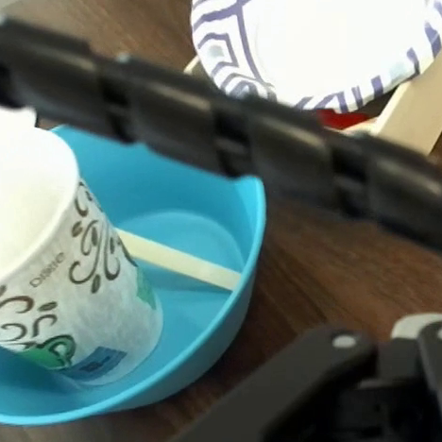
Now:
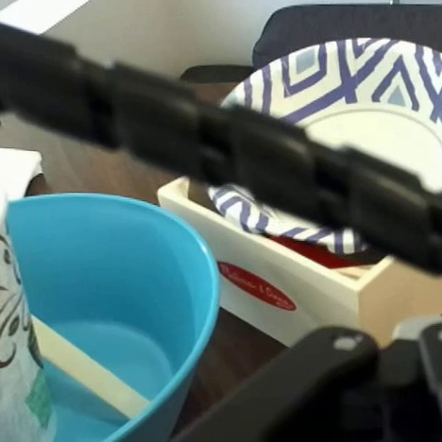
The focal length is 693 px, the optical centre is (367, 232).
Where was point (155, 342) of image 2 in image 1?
[210, 218]
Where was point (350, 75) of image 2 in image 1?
out of view
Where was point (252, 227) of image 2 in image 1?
hidden
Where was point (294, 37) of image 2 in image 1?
out of view
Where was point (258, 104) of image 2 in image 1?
out of view
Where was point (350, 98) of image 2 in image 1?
out of view
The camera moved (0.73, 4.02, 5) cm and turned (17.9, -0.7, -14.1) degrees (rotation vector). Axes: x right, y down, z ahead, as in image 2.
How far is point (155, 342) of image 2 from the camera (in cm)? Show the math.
Same point in image 1: (210, 218)
Lens distortion: small
With the camera's turn undone = (210, 218) rotated by (-17.9, 0.7, 14.1) degrees = (195, 399)
Disparity in y = 399 - 342 = 57 px
Pixels from centre = 399 - 232 = 167 px
Depth = (focal length * move down - pixels from centre * move ahead) / disparity = (693 * 4.02 - 167 * 5) / 57 = (2785.86 - 835) / 57 = 1950.86 / 57 = 34.2 cm
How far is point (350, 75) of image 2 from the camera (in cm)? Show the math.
Same point in image 1: out of view, so can't triangulate
Depth ~ 39.7 cm
